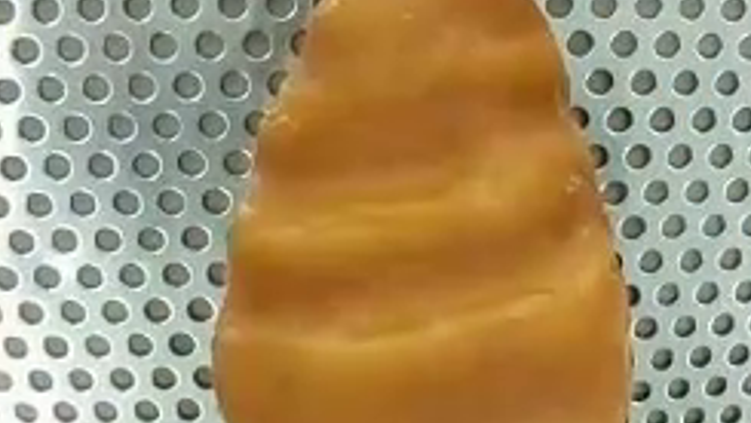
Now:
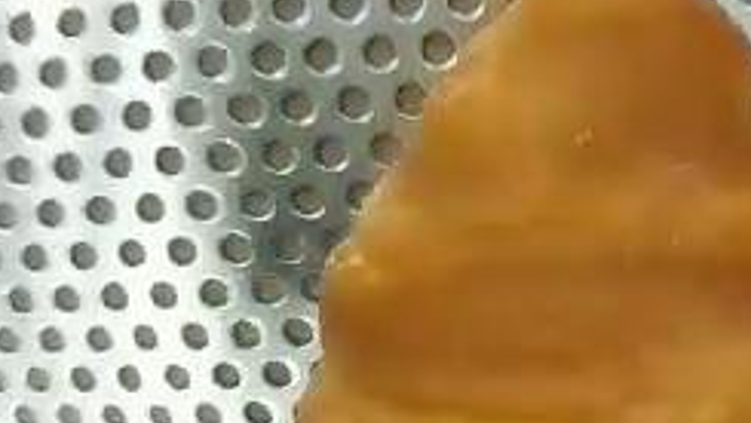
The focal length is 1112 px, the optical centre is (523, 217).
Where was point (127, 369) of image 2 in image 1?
[162, 200]
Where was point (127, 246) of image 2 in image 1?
[174, 86]
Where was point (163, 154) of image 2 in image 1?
[216, 4]
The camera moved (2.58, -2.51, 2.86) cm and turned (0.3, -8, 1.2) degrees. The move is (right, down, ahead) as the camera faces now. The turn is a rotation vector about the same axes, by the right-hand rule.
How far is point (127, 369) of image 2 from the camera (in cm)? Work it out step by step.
In image 1: (162, 200)
Lens distortion: too large to triangulate
Estimated depth ≈ 16.7 cm
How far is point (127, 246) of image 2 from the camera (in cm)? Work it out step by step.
In image 1: (174, 86)
Lens distortion: too large to triangulate
Estimated depth ≈ 16.1 cm
